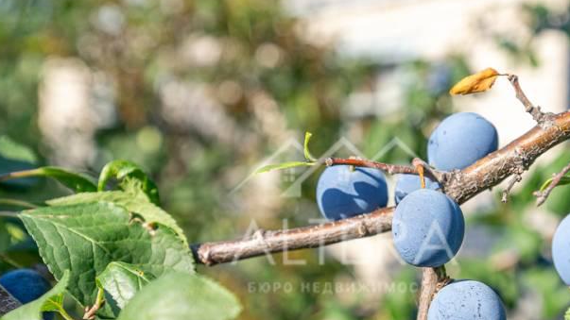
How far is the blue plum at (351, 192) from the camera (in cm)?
31.2
